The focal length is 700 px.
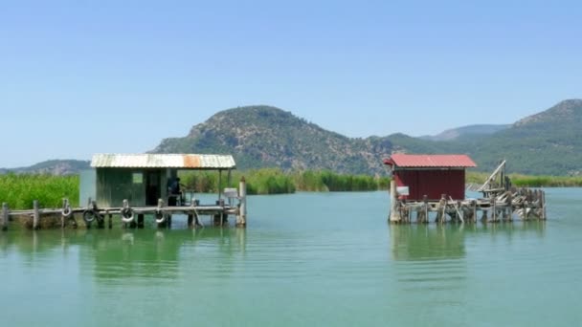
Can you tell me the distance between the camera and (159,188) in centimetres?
3712

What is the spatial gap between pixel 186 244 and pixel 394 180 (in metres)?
13.5

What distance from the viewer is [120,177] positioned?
36156 mm

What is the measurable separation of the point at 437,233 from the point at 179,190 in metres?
14.2

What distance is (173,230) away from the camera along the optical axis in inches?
1423

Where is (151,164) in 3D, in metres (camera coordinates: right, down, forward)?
(-7.14, 0.07, 35.78)

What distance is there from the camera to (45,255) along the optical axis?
86.7 feet

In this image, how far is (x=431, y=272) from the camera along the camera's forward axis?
2269cm

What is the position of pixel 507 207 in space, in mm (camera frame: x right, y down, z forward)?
(12579, 2582, 40500)

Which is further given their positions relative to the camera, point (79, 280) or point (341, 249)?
point (341, 249)

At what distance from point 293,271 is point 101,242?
468 inches

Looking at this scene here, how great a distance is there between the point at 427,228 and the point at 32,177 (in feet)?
97.4

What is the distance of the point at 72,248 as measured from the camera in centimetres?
2884

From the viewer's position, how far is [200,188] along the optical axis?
74438 mm

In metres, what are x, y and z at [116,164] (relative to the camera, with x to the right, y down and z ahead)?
(-8.91, 0.07, 35.59)

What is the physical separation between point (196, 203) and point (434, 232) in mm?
12573

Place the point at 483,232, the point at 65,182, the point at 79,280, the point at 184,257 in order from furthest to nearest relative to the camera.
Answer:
the point at 65,182 > the point at 483,232 > the point at 184,257 > the point at 79,280

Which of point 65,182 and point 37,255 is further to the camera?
point 65,182

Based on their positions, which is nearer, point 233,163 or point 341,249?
point 341,249

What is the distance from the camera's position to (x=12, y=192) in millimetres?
37438

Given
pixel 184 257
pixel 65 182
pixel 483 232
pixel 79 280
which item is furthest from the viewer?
pixel 65 182

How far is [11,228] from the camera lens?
35.2 metres

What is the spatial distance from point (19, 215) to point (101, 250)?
871cm
